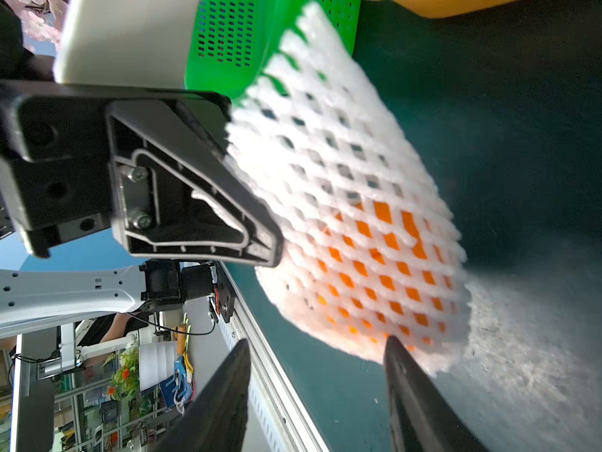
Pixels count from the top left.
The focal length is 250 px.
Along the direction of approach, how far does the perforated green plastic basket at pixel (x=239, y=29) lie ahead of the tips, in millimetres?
Around 371 mm
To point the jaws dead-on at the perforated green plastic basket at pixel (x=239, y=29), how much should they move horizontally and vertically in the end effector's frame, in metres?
Left by 0.107 m, then up by 0.145 m
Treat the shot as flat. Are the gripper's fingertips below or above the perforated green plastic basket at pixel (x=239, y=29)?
Below
